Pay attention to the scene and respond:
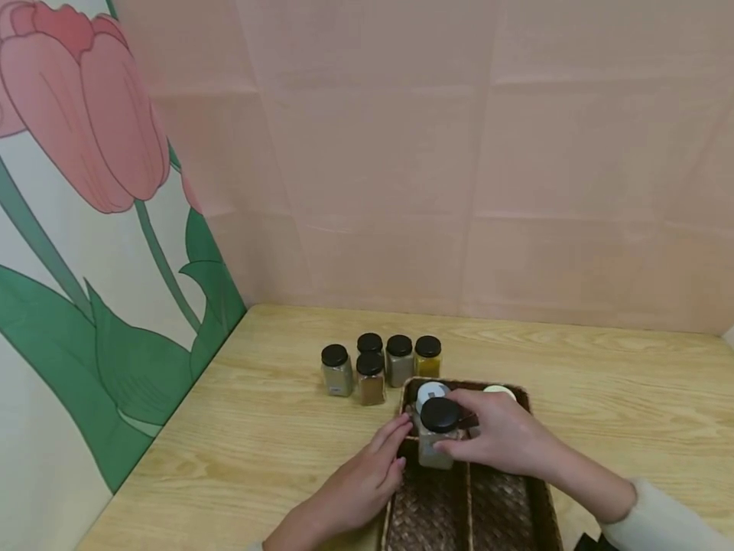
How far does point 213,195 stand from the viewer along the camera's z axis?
2.239ft

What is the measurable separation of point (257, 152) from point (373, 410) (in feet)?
1.682

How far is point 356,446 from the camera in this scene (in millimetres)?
569

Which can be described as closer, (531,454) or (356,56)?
(531,454)

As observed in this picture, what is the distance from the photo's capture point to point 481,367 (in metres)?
0.678

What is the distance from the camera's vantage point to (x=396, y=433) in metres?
0.483

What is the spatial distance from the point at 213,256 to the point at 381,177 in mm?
376

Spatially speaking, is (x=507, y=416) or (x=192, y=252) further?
(x=192, y=252)

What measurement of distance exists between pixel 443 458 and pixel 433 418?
6.7cm

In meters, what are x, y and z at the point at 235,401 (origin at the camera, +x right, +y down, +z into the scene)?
(-0.233, 0.247, 0.659)

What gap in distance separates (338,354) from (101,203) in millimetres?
404

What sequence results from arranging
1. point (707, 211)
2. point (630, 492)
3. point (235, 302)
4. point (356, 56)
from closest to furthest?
point (630, 492)
point (356, 56)
point (707, 211)
point (235, 302)

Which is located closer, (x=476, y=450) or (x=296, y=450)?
(x=476, y=450)

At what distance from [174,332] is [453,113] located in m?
0.599

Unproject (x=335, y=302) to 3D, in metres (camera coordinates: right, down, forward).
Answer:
(-0.071, 0.069, 0.837)

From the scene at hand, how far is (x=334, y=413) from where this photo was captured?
24.31 inches

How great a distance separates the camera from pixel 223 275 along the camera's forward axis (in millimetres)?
780

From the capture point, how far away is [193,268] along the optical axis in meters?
0.684

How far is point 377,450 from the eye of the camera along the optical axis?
18.28 inches

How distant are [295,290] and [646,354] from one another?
0.731 m

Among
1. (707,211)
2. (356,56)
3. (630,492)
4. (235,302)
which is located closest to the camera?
(630,492)

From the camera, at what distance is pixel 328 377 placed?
0.616m

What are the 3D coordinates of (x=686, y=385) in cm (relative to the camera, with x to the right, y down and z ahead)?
(56.5, 21.5, 61.1)
